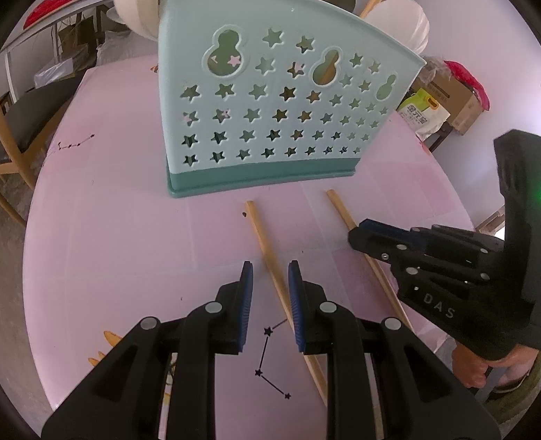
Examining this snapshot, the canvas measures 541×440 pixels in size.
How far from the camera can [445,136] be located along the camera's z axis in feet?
3.30

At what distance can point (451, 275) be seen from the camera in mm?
84

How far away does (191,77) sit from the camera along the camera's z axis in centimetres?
8.0

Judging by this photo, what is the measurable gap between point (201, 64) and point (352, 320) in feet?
0.41

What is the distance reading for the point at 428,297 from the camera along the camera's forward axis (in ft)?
0.25

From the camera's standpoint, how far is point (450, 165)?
3.528 feet

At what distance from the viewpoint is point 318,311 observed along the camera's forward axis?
2.92 inches

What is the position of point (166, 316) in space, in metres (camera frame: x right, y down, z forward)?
(-0.062, 0.057, 0.106)

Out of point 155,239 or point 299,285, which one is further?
point 155,239

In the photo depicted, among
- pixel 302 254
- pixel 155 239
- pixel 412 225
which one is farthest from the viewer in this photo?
pixel 412 225

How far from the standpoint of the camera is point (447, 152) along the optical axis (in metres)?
1.07

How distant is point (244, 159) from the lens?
14.5 cm

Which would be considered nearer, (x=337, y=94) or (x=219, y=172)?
(x=337, y=94)

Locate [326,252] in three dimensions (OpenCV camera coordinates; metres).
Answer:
(0.042, 0.024, 0.156)

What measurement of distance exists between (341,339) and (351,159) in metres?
0.17

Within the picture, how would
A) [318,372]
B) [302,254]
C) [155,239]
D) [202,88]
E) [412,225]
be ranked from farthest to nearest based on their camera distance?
[412,225] > [302,254] > [155,239] > [318,372] > [202,88]

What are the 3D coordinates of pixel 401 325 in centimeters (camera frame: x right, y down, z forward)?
(4.8, 3.9, 6.1)

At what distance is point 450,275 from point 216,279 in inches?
5.49

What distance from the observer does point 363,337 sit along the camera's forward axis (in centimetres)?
6.3

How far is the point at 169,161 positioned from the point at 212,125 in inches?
1.49

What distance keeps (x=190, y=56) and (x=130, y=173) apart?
119mm

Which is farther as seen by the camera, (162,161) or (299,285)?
(162,161)

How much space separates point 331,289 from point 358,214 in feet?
0.26
